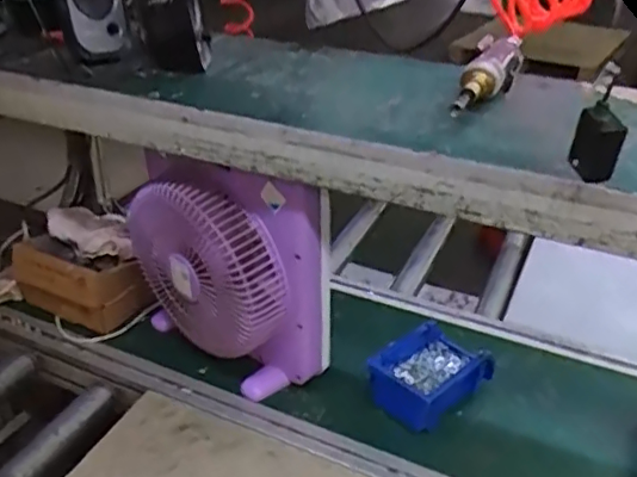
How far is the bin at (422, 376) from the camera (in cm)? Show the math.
Edge pixels: (403, 424), (488, 351)
Real size across the line of sight ~ 15.0 cm
Apparent size = sqrt((488 - 403)**2 + (424 - 351)**2) = 112 px
Focal length ~ 670 px
Distance from the camera = focal length * real size / apparent size = 670 * 15.0 / 112 = 89.7 cm
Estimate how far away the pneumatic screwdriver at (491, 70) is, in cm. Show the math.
Edge pixels: (498, 38), (456, 115)
Real size across the line of sight ~ 9.5 cm
Apparent size = sqrt((498 - 456)**2 + (115 - 38)**2) = 88 px
Distance from the camera = focal length * real size / apparent size = 670 * 9.5 / 88 = 72.3 cm
